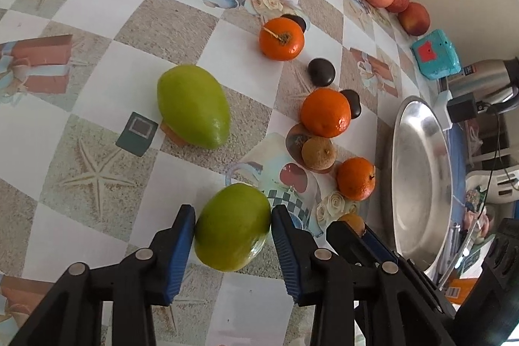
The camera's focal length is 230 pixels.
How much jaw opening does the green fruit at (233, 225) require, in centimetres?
3.6 cm

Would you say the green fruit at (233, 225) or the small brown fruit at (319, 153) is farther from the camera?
the small brown fruit

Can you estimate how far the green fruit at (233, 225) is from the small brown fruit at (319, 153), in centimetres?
8.9 cm

